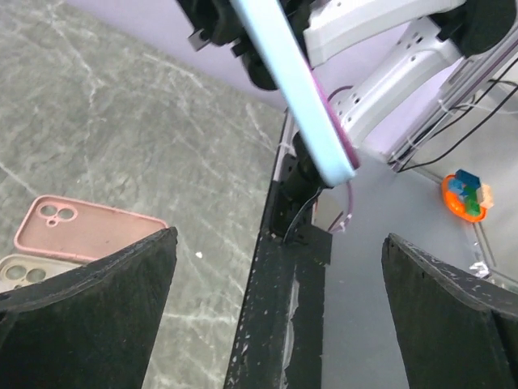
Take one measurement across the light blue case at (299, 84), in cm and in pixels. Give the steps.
Actual span ≈ 1.2 cm
Edge pixels: (282, 93), (312, 78)
Apparent span = √((312 − 282)² + (93 − 78)²) = 34 px
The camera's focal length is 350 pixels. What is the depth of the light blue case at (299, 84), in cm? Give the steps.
Depth = focal length × actual span ÷ apparent span = 350 × 1.2 ÷ 34 = 12.4 cm
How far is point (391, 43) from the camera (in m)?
0.702
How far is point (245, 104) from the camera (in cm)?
73.9
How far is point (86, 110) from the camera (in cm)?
52.6
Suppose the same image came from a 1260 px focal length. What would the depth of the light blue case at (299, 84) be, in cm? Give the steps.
Depth = focal length × actual span ÷ apparent span = 1260 × 1.2 ÷ 34 = 44.5 cm
